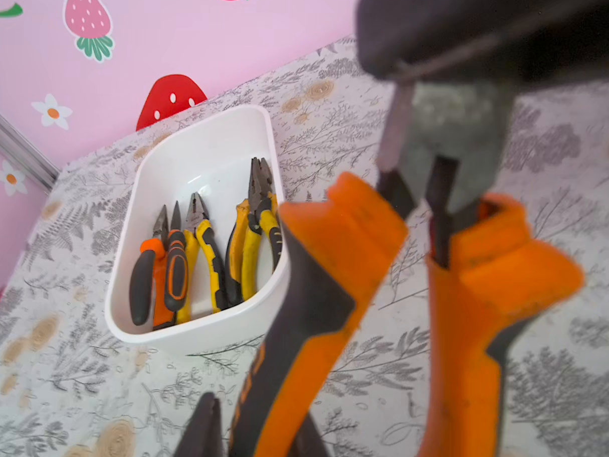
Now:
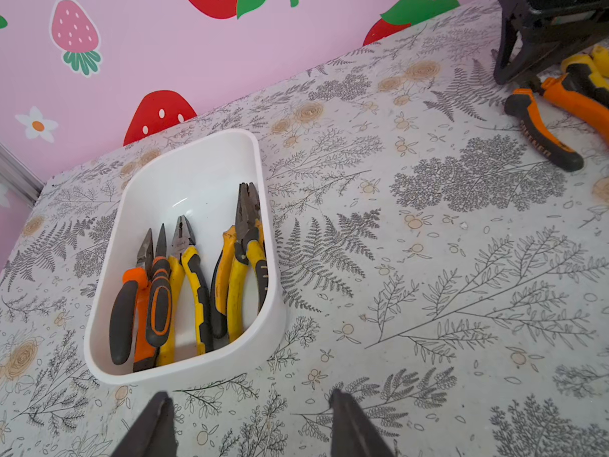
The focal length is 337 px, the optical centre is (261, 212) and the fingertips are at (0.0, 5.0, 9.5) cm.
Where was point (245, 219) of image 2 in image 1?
[258, 191]
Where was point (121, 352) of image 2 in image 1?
[141, 314]
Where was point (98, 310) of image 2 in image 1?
[117, 279]
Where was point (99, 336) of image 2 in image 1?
[119, 301]
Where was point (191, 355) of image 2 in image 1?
[207, 315]
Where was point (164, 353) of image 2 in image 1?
[182, 318]
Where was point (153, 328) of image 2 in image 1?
[171, 293]
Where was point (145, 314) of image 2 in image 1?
[162, 282]
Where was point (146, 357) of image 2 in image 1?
[164, 321]
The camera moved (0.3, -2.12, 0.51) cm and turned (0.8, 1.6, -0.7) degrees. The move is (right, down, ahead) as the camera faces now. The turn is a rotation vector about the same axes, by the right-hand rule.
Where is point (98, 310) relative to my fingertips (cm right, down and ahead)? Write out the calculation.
Match in image 1: (117, 279)
Lens distortion: small
Without the rotation = (117, 279) rotated by (-0.8, -1.6, 0.7) degrees = (104, 283)
Parallax in y = 283 − 310 = -27 px
Pixels from centre = 283 − 212 = 71 px
Depth = (focal length × move down − pixels from centre × move ahead) / parallax = (337 × (-2.12) − 71 × 0.51) / (-27) = (-714.44 − 36.21) / (-27) = -750.65 / (-27) = 27.8 cm
Right of the camera ≈ -13.4 cm
Down from the camera ≈ 7.6 cm
From the fingertips = (right, down, depth) − fingertips = (-13.4, 7.6, 27.8) − (0.0, 5.0, 9.5) = (-13.4, 2.6, 18.3) cm
Between the fingers? no
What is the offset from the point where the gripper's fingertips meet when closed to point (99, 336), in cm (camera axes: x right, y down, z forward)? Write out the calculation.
Match in image 1: (119, 301)
Lens distortion: small, but non-square pixels can throw off triangulation
Estimated depth ≈ 27.7 cm
Right of the camera ≈ -13.2 cm
Down from the camera ≈ 9.5 cm
From the fingertips = (right, down, depth) − fingertips = (-13.2, 9.5, 27.7) − (0.0, 5.0, 9.5) = (-13.2, 4.5, 18.2) cm
Between the fingers? no
